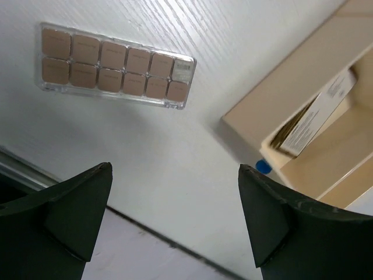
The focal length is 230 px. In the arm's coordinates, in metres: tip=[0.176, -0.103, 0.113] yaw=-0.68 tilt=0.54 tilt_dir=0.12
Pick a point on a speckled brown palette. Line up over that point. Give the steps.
Speckled brown palette: at (114, 65)
Spot straight below the gripper: (139, 114)
Offset right in the picture: about -0.019 m
Offset up in the picture: about 0.051 m
Picture right, in the arm's axes = (cos(yaw), sin(yaw)) = (cos(-0.68), sin(-0.68)) = (0.778, -0.629)
Picture up, in the arm's axes = (-sin(yaw), cos(yaw)) = (0.629, 0.778)
Move = offset right * picture right + offset up * picture up = -0.019 * (0.778, -0.629) + 0.051 * (0.629, 0.778) = (0.017, 0.052) m
Target = tip + move = (0.176, -0.103) + (0.017, 0.052) = (0.193, -0.051) m
Length of the move = sqrt(0.017^2 + 0.052^2) = 0.055 m
Already lined up (within 0.02 m)? 0.055 >= 0.02, so no
